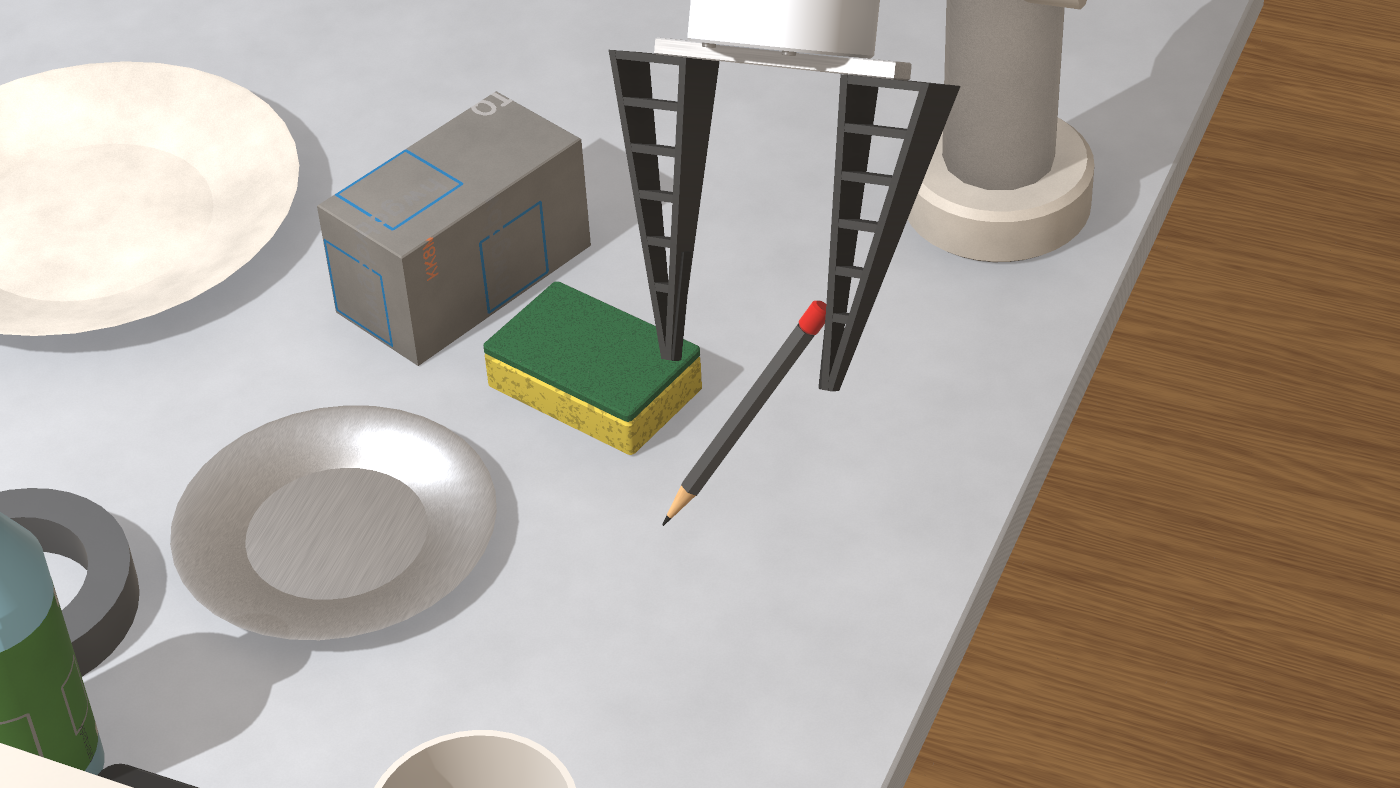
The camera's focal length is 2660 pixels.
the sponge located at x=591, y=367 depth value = 4.3 feet.
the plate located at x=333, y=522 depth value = 4.2 feet.
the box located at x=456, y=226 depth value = 4.4 feet.
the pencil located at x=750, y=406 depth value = 3.1 feet.
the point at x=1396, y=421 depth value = 8.4 feet.
